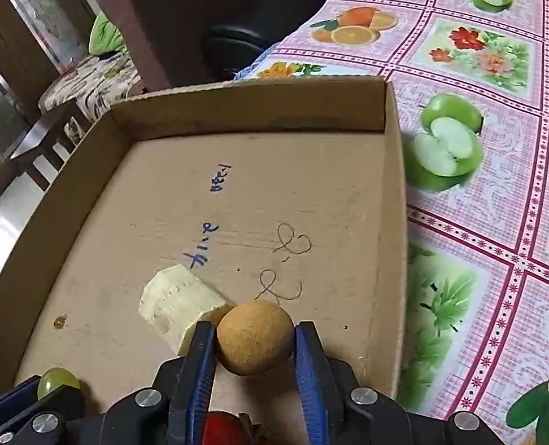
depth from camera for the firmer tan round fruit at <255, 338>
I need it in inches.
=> 4.3 inches
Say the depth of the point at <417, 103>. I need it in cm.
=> 21.1 centimeters
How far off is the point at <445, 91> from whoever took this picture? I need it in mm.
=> 211 millimeters
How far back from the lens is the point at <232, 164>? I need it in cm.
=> 21.1 centimeters
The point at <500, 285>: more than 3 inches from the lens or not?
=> yep
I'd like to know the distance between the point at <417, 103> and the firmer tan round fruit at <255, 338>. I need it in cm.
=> 18.7 centimeters
